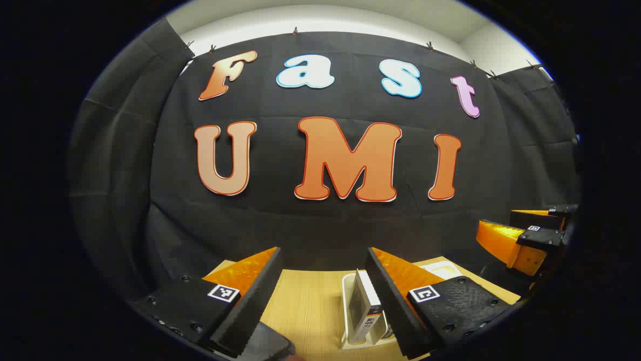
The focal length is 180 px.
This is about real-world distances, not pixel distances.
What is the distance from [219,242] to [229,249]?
0.06 metres

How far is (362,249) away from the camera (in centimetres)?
64.0

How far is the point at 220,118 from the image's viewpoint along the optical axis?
22.95 inches

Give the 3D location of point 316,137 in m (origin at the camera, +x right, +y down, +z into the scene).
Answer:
(-0.013, -0.162, 0.563)

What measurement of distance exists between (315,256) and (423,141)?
0.67m

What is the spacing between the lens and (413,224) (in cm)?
59.0

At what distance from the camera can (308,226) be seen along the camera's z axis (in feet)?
2.06

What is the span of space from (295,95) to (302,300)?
842mm

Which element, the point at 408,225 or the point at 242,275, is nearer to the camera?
the point at 242,275

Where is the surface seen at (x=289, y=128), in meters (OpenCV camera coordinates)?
(-0.110, -0.205, 0.572)

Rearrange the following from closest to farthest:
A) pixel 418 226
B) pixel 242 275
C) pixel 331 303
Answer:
pixel 242 275 → pixel 331 303 → pixel 418 226

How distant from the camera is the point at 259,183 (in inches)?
23.79

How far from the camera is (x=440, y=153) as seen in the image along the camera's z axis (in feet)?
1.83

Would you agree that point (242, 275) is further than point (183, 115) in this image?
No

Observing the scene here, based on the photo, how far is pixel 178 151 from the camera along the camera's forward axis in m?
0.62

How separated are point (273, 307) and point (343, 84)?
936mm

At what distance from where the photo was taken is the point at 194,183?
2.077 ft

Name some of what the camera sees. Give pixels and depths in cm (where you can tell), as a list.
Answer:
- schoolbag [267,348]
- table [308,310]: 41.6 cm
